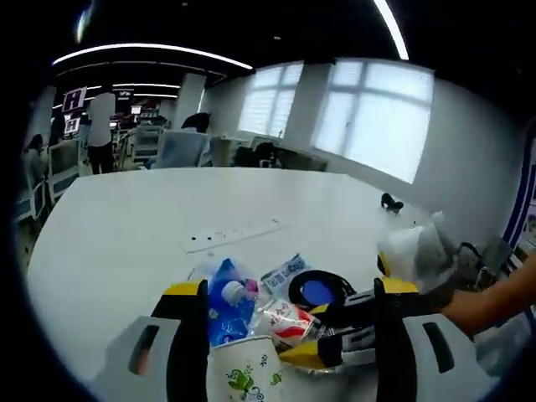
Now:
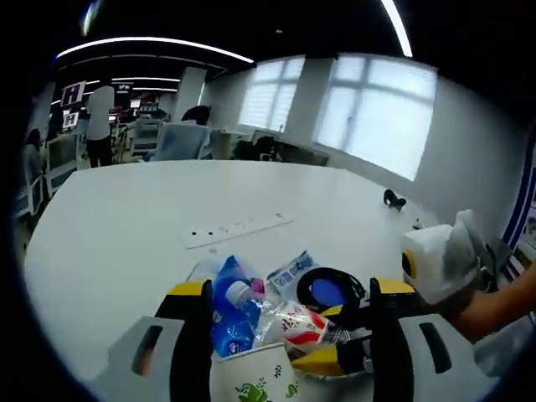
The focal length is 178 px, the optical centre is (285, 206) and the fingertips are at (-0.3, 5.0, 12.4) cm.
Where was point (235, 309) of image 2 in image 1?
[230, 306]
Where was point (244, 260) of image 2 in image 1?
[240, 263]
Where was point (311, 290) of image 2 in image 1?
[303, 291]
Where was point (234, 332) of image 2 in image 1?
[230, 327]
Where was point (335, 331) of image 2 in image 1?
[320, 327]
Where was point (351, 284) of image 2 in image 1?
[341, 286]
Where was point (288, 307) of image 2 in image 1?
[277, 304]
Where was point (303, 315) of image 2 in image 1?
[290, 312]
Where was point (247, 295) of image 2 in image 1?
[241, 293]
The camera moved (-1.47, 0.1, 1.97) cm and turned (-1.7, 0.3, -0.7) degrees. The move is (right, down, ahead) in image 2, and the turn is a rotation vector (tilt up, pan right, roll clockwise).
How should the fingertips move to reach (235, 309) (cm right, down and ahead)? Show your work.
Same point in image 1: (230, 306)
Lens distortion: noticeable, but triangulation still works here
With the camera's turn undone = (230, 306) rotated by (1.7, -0.3, 0.7) degrees = (229, 299)
Shift in y = 299 - 309 = -10 px
Pixels from centre = 299 - 206 = 93 px
Depth = (focal length · move down - pixels from centre · move ahead) / shift = (178 · 0.1 - 93 · 1.97) / (-10) = (17.8 - 183.21) / (-10) = -165.41 / (-10) = 16.5 cm
Right of the camera ≈ -5.5 cm
Down from the camera ≈ 11.3 cm
From the fingertips = (right, down, depth) - fingertips = (-5.5, 11.3, 16.5) - (-0.3, 5.0, 12.4) = (-5.2, 6.3, 4.1) cm
Between the fingers? no
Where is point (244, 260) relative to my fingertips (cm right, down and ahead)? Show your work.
Same point in image 1: (240, 263)
Lens distortion: small
With the camera's turn undone = (240, 263) rotated by (1.7, -0.3, 0.7) degrees = (239, 257)
Shift in x = 239 - 244 = -5 px, too small to triangulate
Depth by eye ≈ 28.3 cm
Right of the camera ≈ -6.8 cm
Down from the camera ≈ 9.1 cm
From the fingertips = (right, down, depth) - fingertips = (-6.8, 9.1, 28.3) - (-0.3, 5.0, 12.4) = (-6.5, 4.1, 15.9) cm
Between the fingers? no
